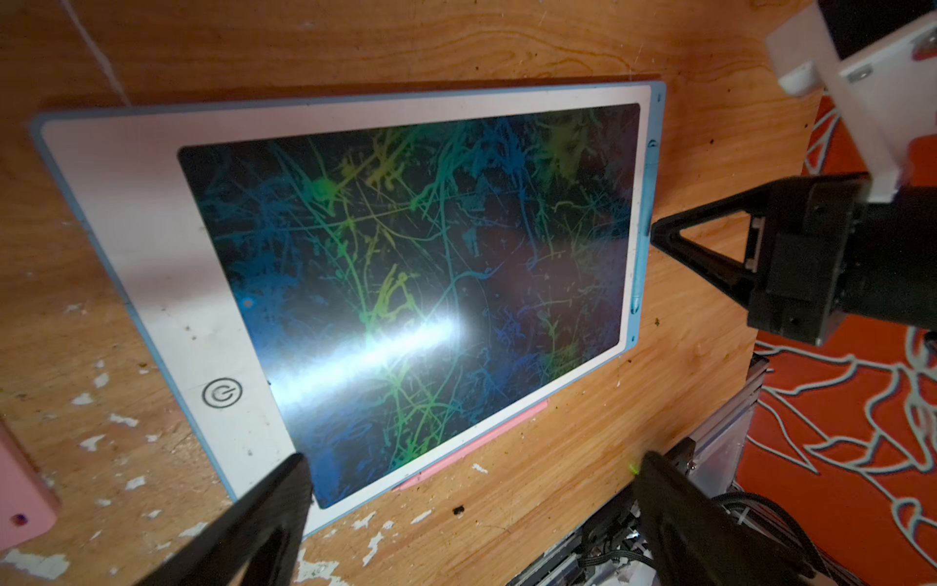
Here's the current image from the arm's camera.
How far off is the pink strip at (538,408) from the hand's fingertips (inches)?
6.3 inches.
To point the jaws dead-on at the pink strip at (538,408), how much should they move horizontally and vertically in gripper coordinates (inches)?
Right: 1.9 inches and down: 3.9 inches.
